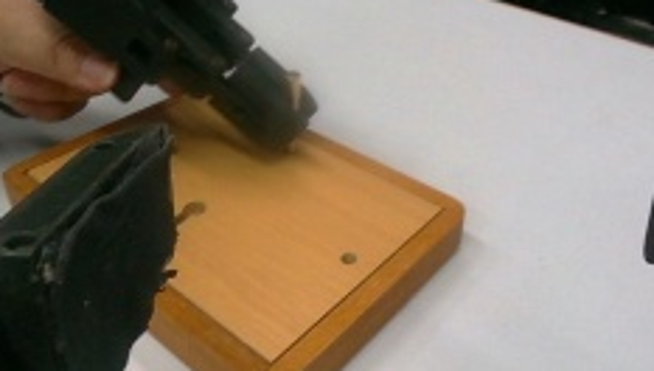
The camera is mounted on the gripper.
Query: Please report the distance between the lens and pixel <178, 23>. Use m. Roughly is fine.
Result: 0.25m
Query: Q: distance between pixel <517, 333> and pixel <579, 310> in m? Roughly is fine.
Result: 0.03m
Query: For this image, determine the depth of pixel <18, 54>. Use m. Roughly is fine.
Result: 0.27m
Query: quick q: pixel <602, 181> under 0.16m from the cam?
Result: no
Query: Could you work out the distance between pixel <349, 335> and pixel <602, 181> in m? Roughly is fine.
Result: 0.18m
